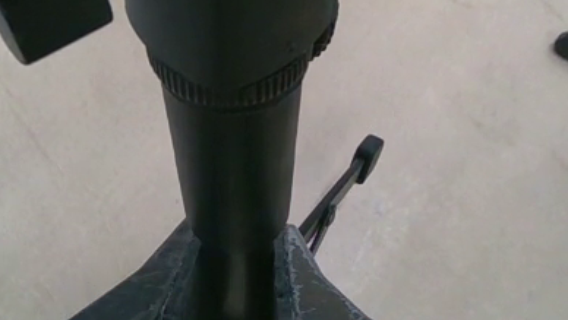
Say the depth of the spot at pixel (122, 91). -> approx. 0.30 meters
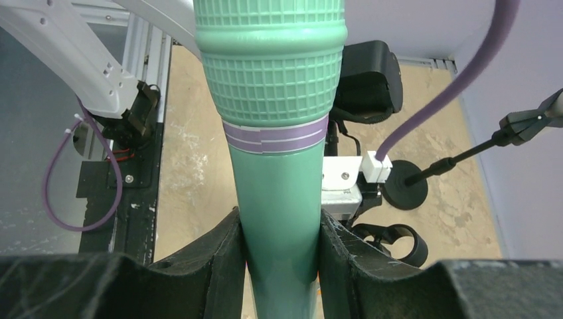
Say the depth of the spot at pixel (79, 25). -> approx. 0.31 meters
